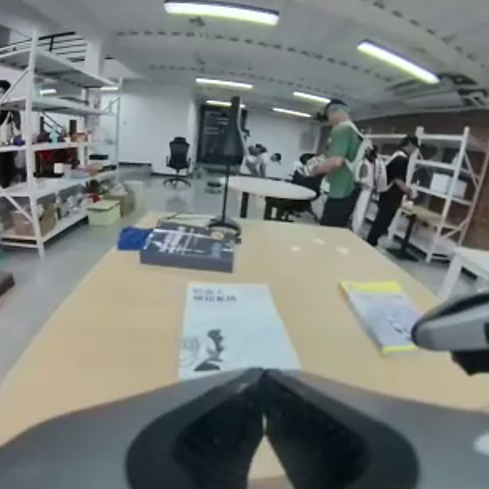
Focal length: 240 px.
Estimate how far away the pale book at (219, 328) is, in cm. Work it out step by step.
True size: about 19.2 cm
Opposite edges: (182, 332), (282, 323)
Apparent size = sqrt((282 - 182)^2 + (332 - 323)^2) = 100 px
Distance from the camera = focal length * true size / apparent size = 240 * 19.2 / 100 = 46.1 cm
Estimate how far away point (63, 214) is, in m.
2.245
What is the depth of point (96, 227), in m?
2.545
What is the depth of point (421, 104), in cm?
350.1
